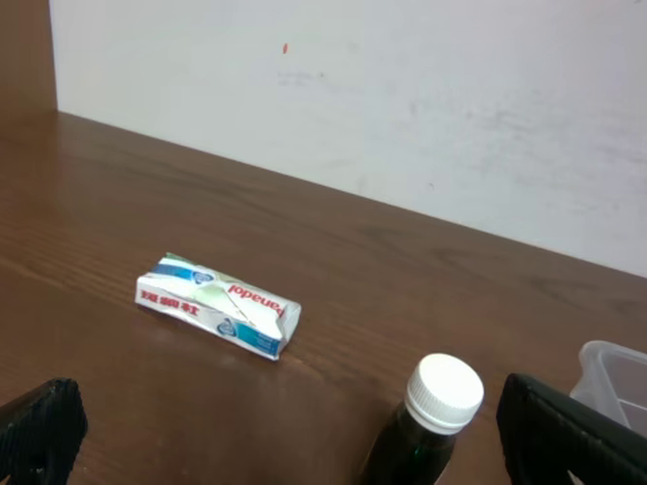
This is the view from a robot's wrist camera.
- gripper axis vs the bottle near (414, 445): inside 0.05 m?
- no
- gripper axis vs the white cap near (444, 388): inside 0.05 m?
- no
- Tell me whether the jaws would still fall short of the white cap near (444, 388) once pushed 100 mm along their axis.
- no
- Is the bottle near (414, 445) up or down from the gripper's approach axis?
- down
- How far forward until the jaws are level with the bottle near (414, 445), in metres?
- 0.062 m
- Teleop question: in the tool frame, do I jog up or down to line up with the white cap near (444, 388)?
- down
